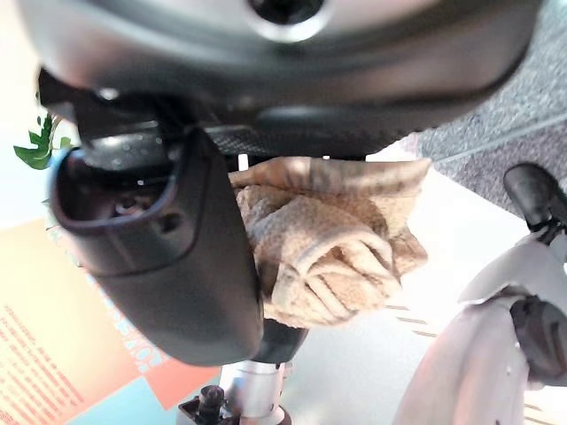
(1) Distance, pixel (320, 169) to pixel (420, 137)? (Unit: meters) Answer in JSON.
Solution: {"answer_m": 0.612}
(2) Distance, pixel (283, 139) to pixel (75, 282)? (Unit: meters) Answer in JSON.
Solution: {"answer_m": 1.298}
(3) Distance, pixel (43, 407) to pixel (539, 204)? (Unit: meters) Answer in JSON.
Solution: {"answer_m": 1.677}
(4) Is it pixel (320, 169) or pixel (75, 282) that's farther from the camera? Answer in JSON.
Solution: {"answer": "pixel (75, 282)"}
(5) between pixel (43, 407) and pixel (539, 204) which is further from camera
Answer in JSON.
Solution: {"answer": "pixel (43, 407)"}
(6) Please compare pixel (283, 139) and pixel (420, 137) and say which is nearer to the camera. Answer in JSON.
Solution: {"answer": "pixel (283, 139)"}
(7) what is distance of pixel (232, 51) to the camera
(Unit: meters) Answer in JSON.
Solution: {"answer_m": 0.042}
